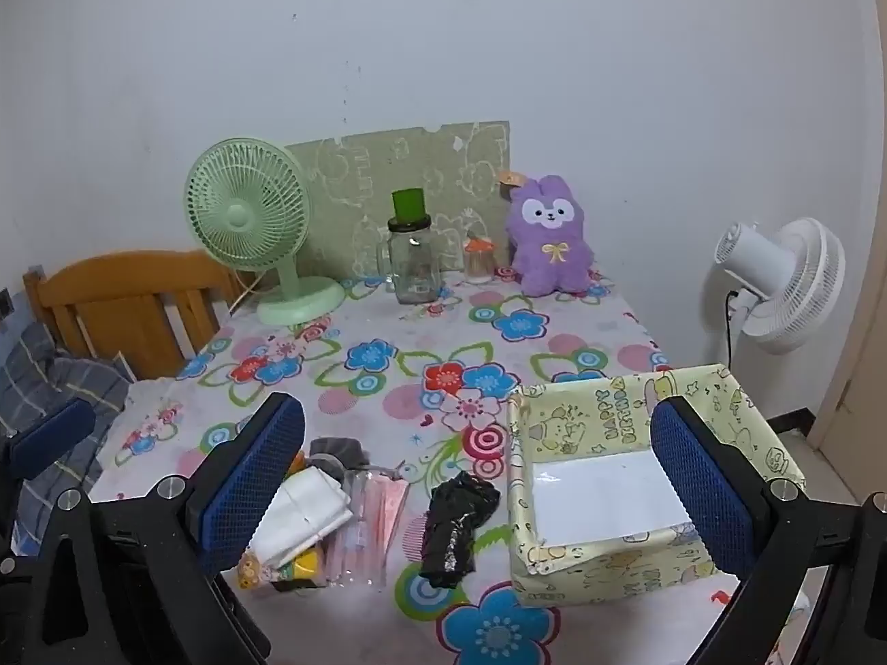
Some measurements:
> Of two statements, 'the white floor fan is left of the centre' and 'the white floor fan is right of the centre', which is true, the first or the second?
the second
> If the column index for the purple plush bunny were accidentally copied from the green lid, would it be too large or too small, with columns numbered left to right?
too small
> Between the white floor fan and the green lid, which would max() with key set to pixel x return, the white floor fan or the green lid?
the white floor fan
